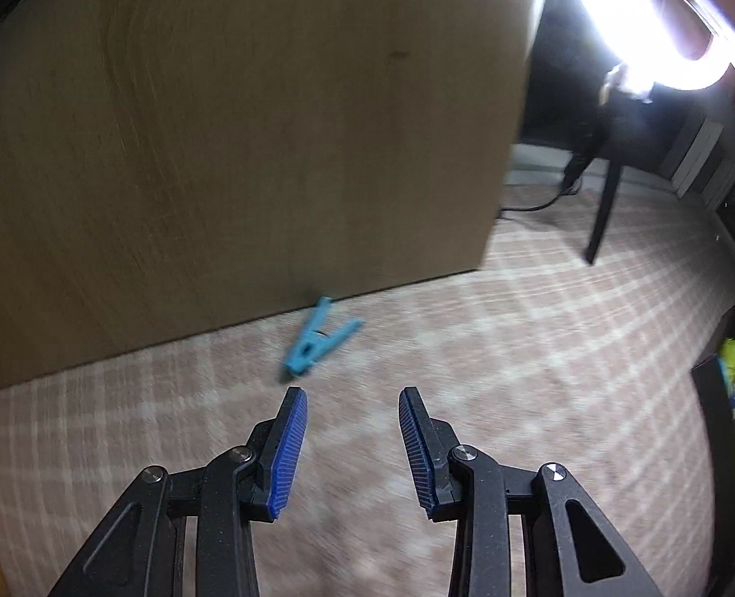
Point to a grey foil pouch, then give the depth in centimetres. I can't see the grey foil pouch here.
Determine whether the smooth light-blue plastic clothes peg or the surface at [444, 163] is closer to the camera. the surface at [444, 163]
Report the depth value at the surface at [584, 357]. roughly 19.5 cm
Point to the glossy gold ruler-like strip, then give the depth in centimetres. This photo doesn't show any glossy gold ruler-like strip.
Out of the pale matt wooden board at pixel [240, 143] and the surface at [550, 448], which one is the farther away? the surface at [550, 448]
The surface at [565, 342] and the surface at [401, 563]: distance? roughly 19.2 cm
